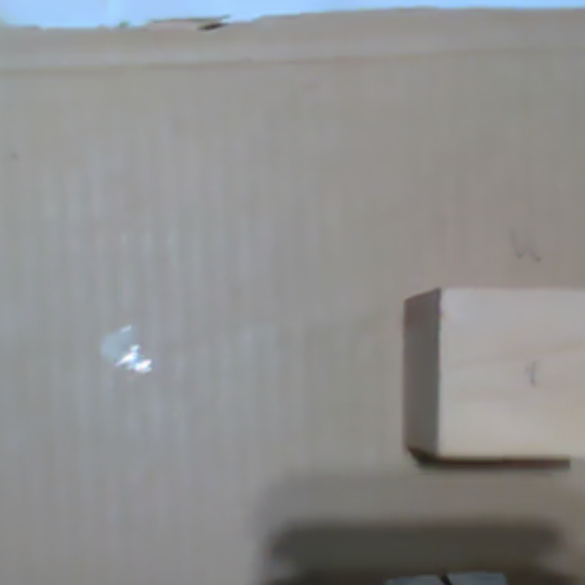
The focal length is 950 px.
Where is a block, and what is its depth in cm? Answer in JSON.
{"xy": [507, 347], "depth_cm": 26.9}
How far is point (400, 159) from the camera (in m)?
0.320
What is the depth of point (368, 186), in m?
0.319
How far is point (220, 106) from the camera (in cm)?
31.6
